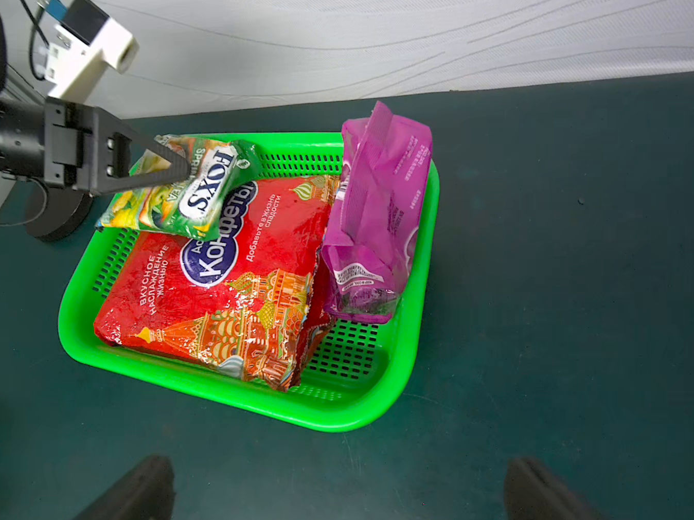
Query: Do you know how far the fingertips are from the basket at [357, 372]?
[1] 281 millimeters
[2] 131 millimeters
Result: [1]
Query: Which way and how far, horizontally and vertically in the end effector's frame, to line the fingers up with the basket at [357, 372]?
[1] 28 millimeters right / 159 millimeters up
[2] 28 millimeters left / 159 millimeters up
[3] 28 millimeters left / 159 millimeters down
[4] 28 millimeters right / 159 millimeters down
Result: [4]
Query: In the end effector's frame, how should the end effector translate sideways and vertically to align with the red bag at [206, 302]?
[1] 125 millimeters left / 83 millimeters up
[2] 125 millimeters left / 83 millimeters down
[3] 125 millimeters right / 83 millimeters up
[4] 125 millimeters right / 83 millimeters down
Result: [2]
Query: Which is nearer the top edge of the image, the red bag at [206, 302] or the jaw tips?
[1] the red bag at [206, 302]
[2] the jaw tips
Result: [1]
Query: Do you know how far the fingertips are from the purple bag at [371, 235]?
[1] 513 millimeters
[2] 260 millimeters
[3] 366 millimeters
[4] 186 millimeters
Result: [4]
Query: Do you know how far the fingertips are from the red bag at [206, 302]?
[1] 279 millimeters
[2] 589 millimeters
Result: [1]
